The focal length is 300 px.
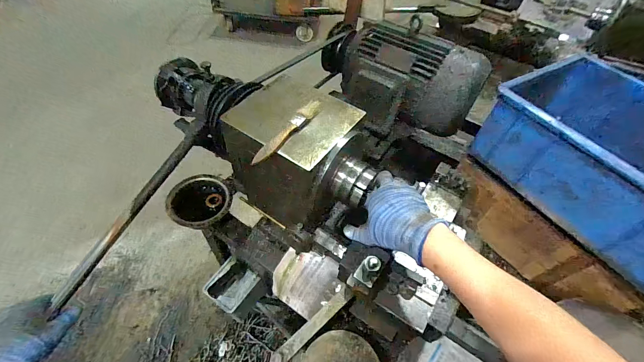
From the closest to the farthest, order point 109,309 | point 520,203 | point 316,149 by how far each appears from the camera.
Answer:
point 316,149, point 520,203, point 109,309

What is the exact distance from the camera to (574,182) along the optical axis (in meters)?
0.47

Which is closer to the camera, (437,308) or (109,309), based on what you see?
(437,308)

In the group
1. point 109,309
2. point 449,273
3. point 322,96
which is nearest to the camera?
point 449,273

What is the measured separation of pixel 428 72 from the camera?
62.7 centimetres

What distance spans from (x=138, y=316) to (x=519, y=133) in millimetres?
1432

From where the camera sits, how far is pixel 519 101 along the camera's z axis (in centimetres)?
48.5

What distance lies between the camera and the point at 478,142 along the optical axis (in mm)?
577

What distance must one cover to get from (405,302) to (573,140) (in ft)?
1.12

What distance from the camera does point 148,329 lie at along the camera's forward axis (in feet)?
3.93

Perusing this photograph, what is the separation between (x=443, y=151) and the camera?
2.874 ft

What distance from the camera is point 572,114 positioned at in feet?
2.16

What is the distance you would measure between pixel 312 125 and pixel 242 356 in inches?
38.80

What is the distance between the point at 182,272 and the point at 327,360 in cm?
114.5

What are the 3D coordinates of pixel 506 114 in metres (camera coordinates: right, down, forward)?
(0.313, -0.113, 0.511)

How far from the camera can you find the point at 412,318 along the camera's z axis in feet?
1.26

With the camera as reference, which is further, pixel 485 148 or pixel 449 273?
pixel 485 148

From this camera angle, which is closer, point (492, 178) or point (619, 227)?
point (619, 227)

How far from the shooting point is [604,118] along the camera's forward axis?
61.6 cm

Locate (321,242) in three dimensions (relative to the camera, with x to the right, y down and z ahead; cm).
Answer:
(0.0, 10.9, 53.5)

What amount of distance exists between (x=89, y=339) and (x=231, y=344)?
0.57 m

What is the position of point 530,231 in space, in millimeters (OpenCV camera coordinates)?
(393, 95, 568)

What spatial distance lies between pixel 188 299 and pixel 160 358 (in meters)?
0.23
